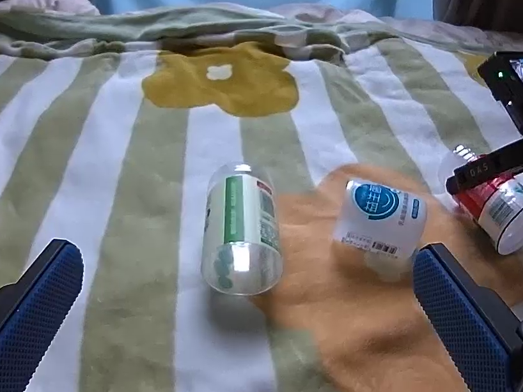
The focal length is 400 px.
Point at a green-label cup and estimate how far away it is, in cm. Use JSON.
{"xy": [243, 237], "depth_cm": 26.5}
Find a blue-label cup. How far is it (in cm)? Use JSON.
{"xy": [381, 218], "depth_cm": 30.1}
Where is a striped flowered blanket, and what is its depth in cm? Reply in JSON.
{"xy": [122, 158], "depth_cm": 42.8}
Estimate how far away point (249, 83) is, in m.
0.596
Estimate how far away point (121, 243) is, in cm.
32.0
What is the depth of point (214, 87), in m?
0.583
